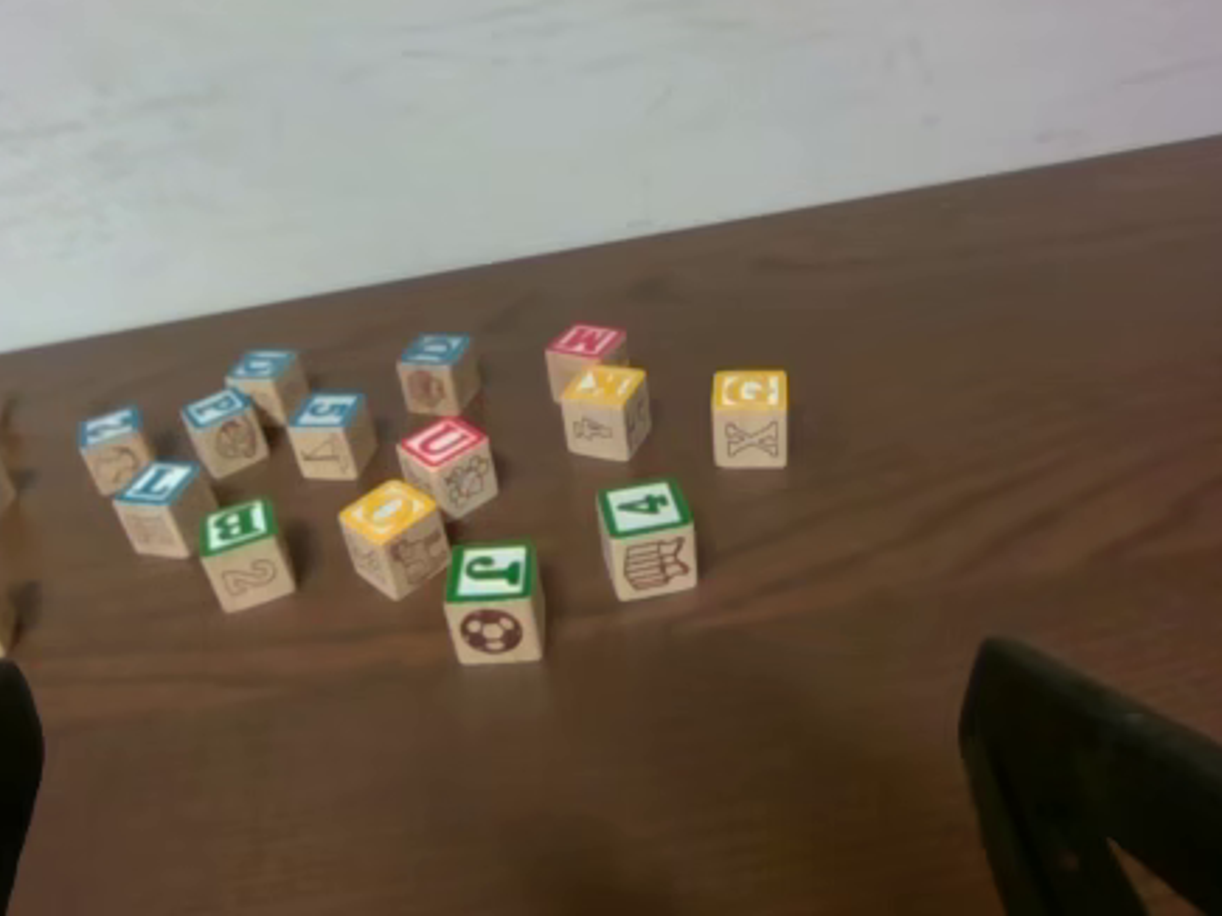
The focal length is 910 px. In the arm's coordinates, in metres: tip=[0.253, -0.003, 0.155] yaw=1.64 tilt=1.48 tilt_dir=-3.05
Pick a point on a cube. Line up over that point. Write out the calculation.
Cube: at (644, 509)
Going straight down, the gripper lands: below the image
Error right in the image ≈ 0.033 m
Error up in the image ≈ 0.204 m
Image right, in the arm's axes = (cos(yaw), sin(yaw)) = (cos(1.64), sin(1.64)) = (-0.069, 0.998)
Image up, in the arm's axes = (-sin(yaw), cos(yaw)) = (-0.998, -0.069)
Move = error right × image right + error up × image up = 0.033 × (-0.069, 0.998) + 0.204 × (-0.998, -0.069) = (-0.206, 0.019) m
Target = tip + move = (0.253, -0.003) + (-0.206, 0.019) = (0.047, 0.016) m
Length of the move = √((-0.206)² + 0.019²) = 0.207 m
Already lined up (within 0.02 m)? 0.207 ≥ 0.02, so no
